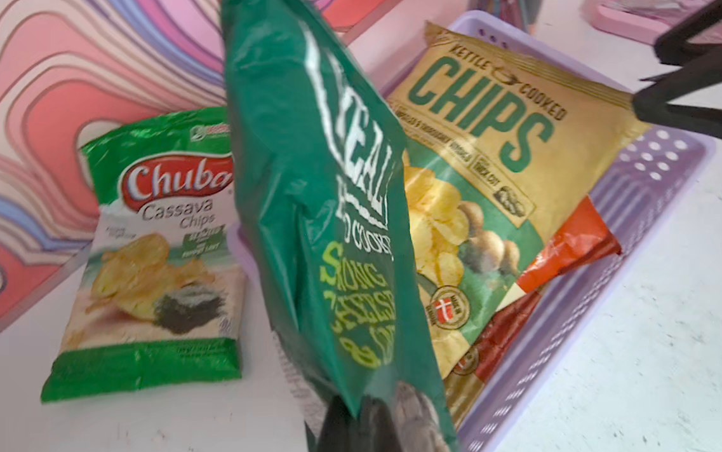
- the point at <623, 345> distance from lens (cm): 37
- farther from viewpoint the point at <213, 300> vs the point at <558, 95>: point at <213, 300>
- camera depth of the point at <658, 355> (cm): 37
